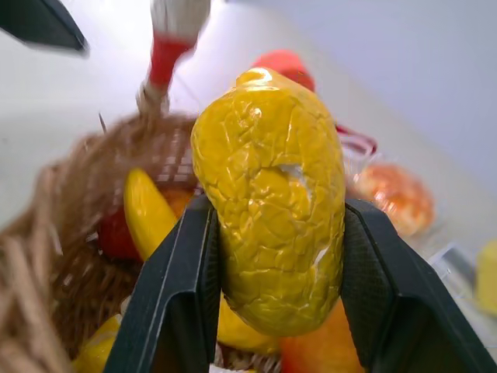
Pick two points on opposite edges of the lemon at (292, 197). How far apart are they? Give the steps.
True span ≈ 3.4 cm
Edge pixels: (217, 215), (344, 185)
Span in the image = √((344 − 217)² + (215 − 185)²) = 130 px
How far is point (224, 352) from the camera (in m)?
0.171
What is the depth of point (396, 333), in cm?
6.1
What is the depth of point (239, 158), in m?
0.075
